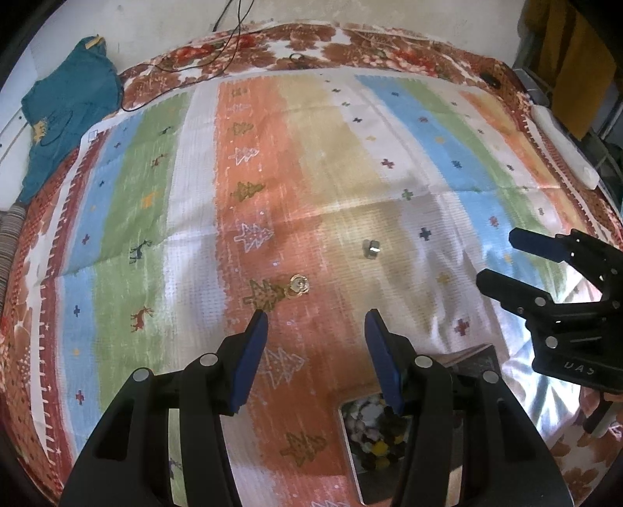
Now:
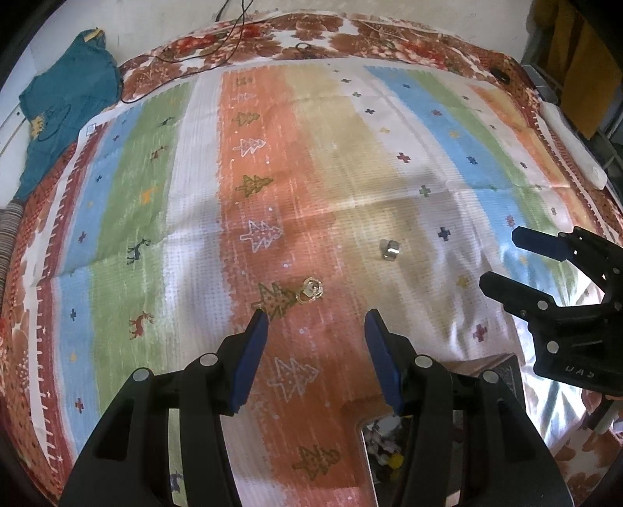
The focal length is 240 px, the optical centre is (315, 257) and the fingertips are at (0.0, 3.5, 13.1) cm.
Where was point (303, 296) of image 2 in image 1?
[290, 291]
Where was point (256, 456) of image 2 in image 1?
[246, 442]
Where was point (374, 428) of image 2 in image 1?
[358, 417]
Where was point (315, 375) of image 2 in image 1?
[301, 364]
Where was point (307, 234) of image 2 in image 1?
[295, 235]
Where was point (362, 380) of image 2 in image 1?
[346, 369]
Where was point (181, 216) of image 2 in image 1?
[180, 219]
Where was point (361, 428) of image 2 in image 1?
[342, 414]
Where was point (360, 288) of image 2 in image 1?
[343, 285]
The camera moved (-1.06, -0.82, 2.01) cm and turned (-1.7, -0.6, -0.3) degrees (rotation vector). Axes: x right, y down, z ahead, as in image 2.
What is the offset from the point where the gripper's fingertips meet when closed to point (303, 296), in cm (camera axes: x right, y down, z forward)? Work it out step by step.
In image 1: (290, 291)
Lens distortion: small
With the camera's turn undone = (290, 291) rotated by (1.7, 0.6, 0.3) degrees = (292, 284)
Shift in y = 284 - 296 = -12 px
Pixels from centre = 284 - 257 = 27 px
Depth = (focal length * move down - pixels from centre * move ahead) / shift = (240 * (-0.82) - 27 * 2.01) / (-12) = (-196.8 - 54.27) / (-12) = -251.07 / (-12) = 20.9 cm
Right of the camera = (x - centre x) * depth / focal length = (303 - 315) * 20.9 / 240 = -1.0 cm
Down from the camera = (y - centre y) * depth / focal length = (296 - 257) * 20.9 / 240 = 3.4 cm
Offset = (right, down, depth) - fingertips = (-1.0, 3.4, 20.9) - (0.0, 3.5, 13.1) = (-1.0, -0.1, 7.8) cm
If I closed now, would that point be between the fingertips? no
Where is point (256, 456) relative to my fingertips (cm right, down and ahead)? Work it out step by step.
In image 1: (246, 442)
Lens distortion: too large to triangulate
Estimated depth: about 14.4 cm
Right of the camera: about -4.9 cm
Down from the camera: about 16.7 cm
Offset = (right, down, depth) - fingertips = (-4.9, 16.7, 14.4) - (0.0, 3.5, 13.1) = (-4.9, 13.2, 1.3) cm
If I closed now, would that point be between the fingertips? no
